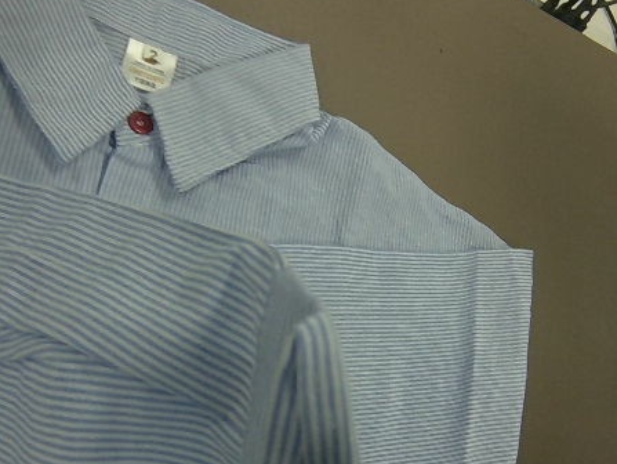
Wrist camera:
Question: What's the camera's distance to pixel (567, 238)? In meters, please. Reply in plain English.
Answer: Along the camera's viewing axis, pixel (567, 238) is 0.473m out.

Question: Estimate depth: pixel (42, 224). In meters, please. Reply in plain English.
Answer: From the viewpoint of this photo, pixel (42, 224) is 0.270m away.

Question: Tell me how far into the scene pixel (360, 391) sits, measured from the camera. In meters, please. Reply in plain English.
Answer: From where the picture was taken, pixel (360, 391) is about 0.346m away.

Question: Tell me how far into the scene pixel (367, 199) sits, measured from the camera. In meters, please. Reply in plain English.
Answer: Pixel (367, 199) appears at a camera distance of 0.380m.

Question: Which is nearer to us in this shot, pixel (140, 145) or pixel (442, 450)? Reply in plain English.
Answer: Looking at pixel (140, 145) and pixel (442, 450), what sits nearer the lens is pixel (140, 145).

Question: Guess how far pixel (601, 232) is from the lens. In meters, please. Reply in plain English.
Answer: Measured from the camera, pixel (601, 232) is 0.494m away.

